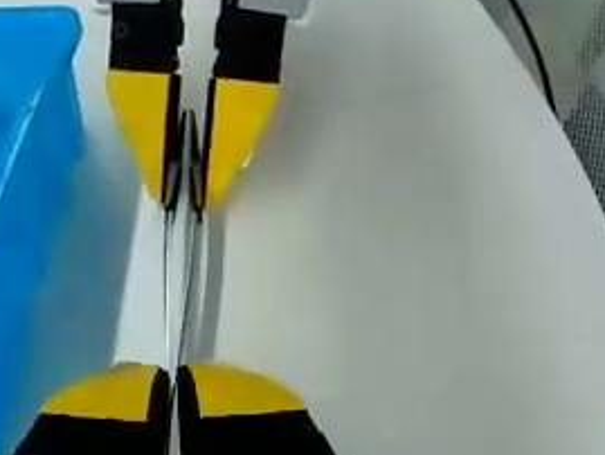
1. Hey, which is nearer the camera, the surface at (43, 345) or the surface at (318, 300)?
surface at (43, 345)
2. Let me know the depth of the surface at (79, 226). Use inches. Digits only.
6.1
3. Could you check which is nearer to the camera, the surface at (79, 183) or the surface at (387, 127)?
surface at (79, 183)
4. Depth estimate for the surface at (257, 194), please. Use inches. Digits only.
7.0
